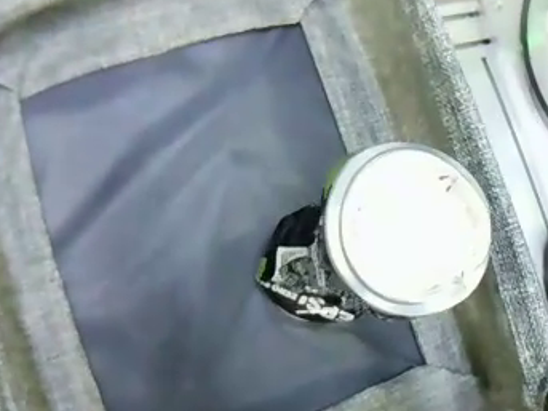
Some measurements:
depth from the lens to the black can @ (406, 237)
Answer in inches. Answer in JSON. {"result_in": 6.9}
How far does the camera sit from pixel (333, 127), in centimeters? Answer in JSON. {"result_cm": 30.9}
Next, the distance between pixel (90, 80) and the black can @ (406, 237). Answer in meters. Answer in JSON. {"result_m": 0.199}
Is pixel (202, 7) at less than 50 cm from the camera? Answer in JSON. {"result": true}
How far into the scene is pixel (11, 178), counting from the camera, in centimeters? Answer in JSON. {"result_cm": 27.5}
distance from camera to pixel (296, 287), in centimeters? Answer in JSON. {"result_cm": 26.1}
